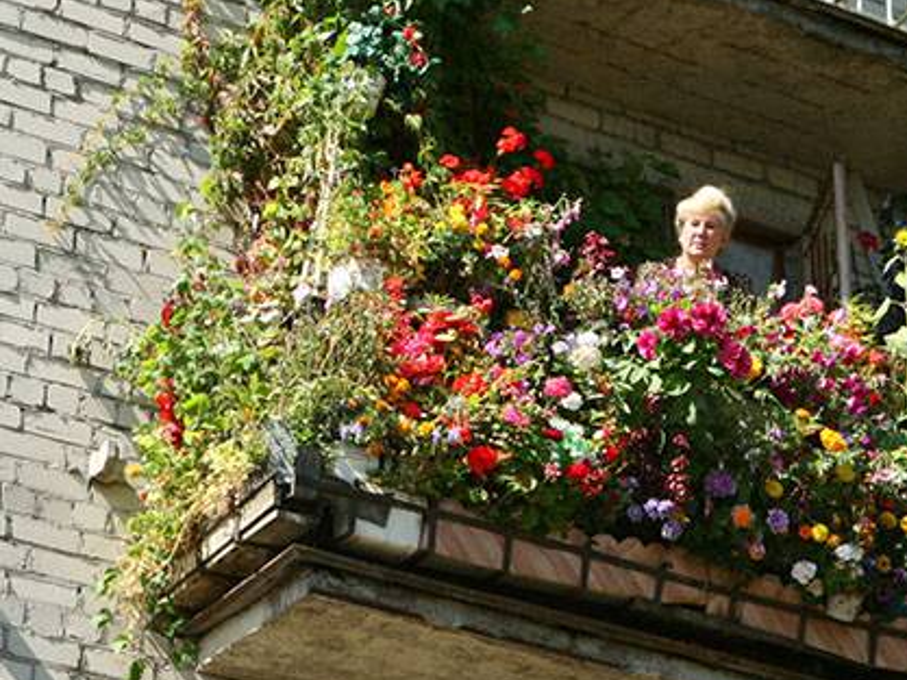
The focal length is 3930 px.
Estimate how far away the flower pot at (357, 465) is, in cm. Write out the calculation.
Endpoints: (331, 464), (378, 464)
Real size: about 12.3 cm
Apparent size = 378 - 331 = 47 px
Distance = focal length * real size / apparent size = 3930 * 12.3 / 47 = 1028.5 cm
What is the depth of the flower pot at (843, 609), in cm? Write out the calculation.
Endpoints: (825, 607), (861, 607)
Real size: about 10.4 cm
Apparent size = 861 - 825 = 36 px
Distance = focal length * real size / apparent size = 3930 * 10.4 / 36 = 1135.3 cm
